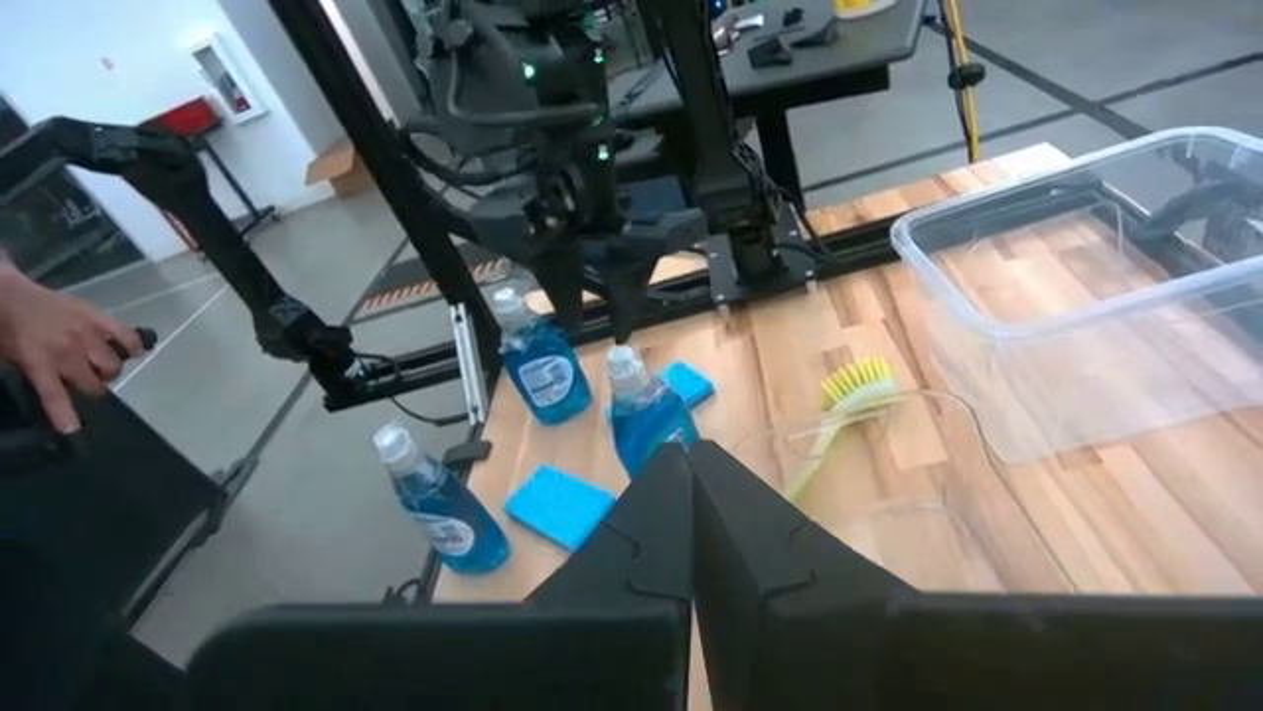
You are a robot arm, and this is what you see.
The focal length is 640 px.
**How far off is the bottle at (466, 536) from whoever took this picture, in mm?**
562 mm

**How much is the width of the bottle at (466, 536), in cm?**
4.7 cm

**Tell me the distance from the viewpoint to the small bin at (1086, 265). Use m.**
0.631 m

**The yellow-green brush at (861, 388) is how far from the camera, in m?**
0.572 m

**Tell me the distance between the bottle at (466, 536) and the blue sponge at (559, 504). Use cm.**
9.0 cm

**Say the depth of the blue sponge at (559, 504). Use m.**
0.605 m

